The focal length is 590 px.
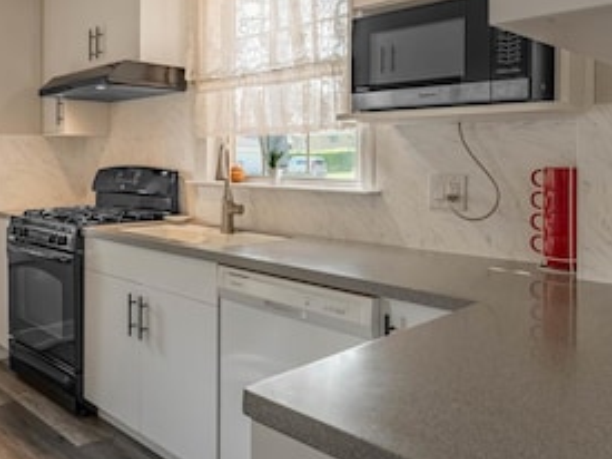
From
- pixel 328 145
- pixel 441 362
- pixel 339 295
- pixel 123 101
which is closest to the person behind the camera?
pixel 441 362

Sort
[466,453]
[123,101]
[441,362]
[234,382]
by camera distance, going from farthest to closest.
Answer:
[123,101], [234,382], [441,362], [466,453]

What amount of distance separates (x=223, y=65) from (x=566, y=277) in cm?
169

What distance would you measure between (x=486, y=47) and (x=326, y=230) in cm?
103

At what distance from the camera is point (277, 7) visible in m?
2.59

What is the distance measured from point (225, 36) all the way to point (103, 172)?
1.18 meters

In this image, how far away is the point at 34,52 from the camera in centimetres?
339

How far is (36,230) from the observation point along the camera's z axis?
286 centimetres

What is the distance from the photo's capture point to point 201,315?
7.22ft

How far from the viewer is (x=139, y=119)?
3.33 metres

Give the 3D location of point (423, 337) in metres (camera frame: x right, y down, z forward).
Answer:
(0.19, 0.19, 1.18)

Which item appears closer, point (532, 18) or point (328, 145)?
point (532, 18)

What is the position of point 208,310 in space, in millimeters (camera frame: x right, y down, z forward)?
(-372, 291, 2178)

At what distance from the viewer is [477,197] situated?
7.36 feet

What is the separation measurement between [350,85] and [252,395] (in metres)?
1.51

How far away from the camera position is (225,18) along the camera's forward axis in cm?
282

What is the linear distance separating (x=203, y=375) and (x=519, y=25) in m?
1.70

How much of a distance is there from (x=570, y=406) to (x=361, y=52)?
58.3 inches

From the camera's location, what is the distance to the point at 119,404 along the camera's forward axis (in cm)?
256

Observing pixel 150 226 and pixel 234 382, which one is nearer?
pixel 234 382

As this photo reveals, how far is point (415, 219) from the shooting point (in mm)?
2386

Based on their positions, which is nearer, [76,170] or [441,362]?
[441,362]

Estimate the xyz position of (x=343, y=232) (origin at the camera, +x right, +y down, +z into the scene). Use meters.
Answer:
(0.13, 0.00, 2.56)
